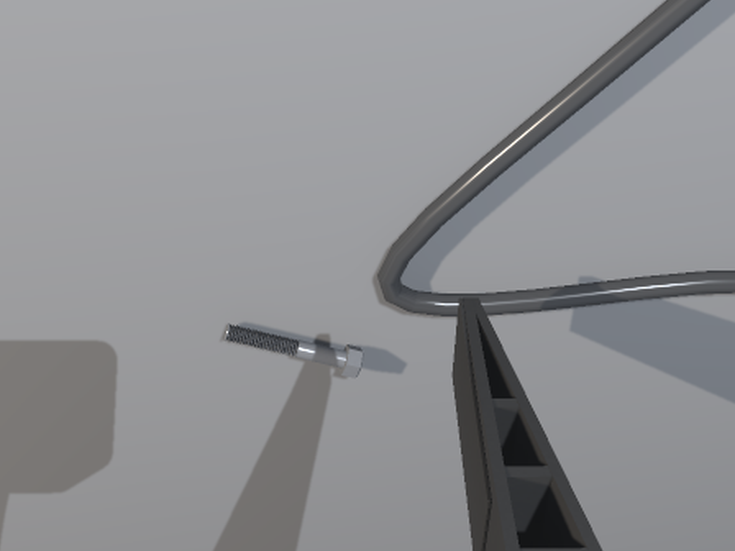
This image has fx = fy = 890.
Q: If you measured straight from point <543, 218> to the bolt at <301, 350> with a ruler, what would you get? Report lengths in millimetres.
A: They're about 74mm apart.
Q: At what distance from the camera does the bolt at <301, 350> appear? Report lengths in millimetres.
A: 243mm or so.
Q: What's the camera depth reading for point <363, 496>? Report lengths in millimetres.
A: About 295mm from the camera.
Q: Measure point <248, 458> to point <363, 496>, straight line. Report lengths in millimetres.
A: About 41mm apart.
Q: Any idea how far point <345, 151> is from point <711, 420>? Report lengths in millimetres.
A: They're about 148mm apart.
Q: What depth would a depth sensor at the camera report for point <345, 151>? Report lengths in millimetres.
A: Somewhere near 209mm.
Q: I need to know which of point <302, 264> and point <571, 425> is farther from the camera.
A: It would be point <571, 425>.
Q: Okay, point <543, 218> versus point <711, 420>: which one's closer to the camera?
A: Point <543, 218>, it seems.
